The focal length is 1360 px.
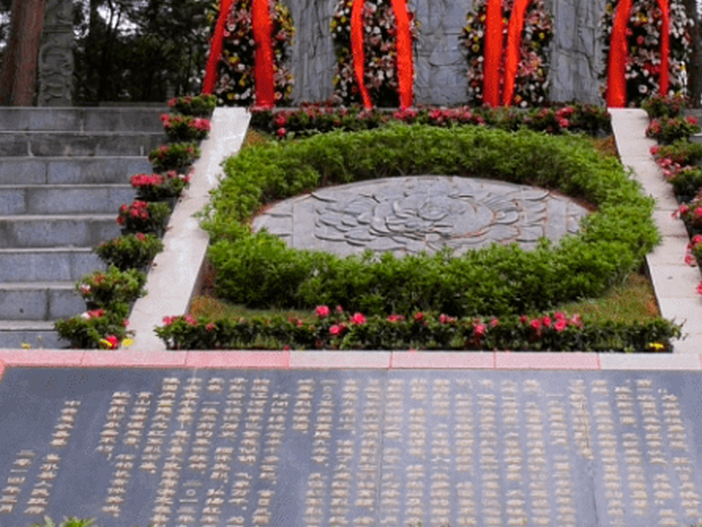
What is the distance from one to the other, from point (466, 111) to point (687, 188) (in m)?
2.11

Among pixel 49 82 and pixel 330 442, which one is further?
pixel 49 82

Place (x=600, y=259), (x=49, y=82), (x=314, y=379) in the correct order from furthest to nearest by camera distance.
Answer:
(x=49, y=82) → (x=600, y=259) → (x=314, y=379)

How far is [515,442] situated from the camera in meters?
4.03

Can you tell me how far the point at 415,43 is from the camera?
1297 centimetres

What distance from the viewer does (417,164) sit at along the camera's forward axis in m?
7.83

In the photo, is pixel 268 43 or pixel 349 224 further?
pixel 268 43

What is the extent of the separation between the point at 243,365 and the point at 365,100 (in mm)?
6845

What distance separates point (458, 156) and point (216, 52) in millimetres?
4597

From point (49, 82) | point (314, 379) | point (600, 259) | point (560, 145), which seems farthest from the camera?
point (49, 82)

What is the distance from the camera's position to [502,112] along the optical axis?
30.5ft

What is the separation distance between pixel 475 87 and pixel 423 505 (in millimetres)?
8112

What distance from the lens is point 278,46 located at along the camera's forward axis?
11.8 metres

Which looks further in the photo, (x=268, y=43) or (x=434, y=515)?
(x=268, y=43)

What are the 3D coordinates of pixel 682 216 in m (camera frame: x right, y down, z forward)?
(1.81, -0.25, 7.35)

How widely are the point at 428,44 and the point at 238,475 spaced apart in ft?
31.4

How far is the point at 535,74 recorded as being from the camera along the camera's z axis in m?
11.5

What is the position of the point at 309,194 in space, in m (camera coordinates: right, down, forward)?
(-0.23, -0.39, 7.69)

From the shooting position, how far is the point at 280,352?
4585 mm

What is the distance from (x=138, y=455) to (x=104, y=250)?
3167 millimetres

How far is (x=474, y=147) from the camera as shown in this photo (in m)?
7.89

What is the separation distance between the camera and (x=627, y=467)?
152 inches

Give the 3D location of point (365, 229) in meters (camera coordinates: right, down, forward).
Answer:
(0.08, -0.18, 7.16)
